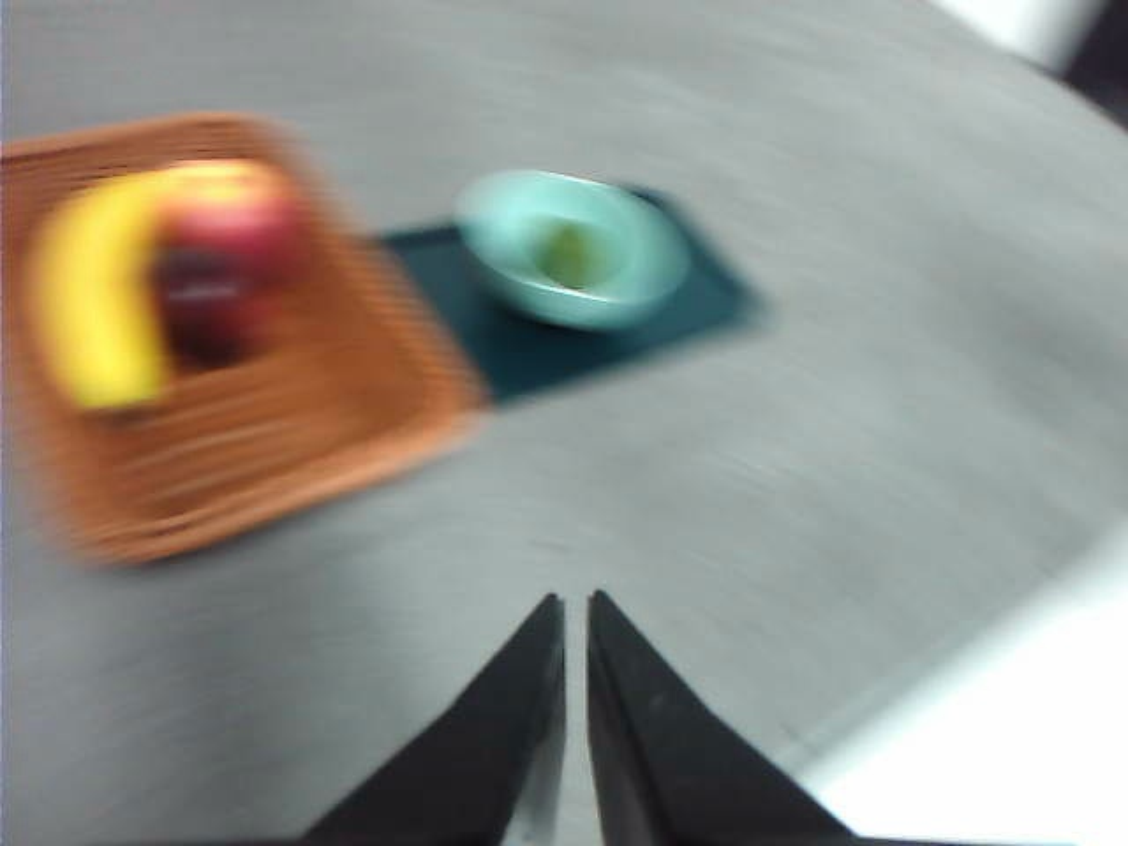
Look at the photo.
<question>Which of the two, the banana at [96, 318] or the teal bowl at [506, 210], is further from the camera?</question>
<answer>The teal bowl.</answer>
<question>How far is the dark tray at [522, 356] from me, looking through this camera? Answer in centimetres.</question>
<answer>51.7 centimetres.</answer>
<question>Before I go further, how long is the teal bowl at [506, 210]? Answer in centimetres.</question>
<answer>17.0 centimetres.</answer>
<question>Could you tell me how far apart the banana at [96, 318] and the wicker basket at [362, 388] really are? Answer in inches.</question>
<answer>5.4 inches.</answer>
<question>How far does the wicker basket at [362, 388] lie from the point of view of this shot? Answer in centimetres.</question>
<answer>46.8 centimetres.</answer>
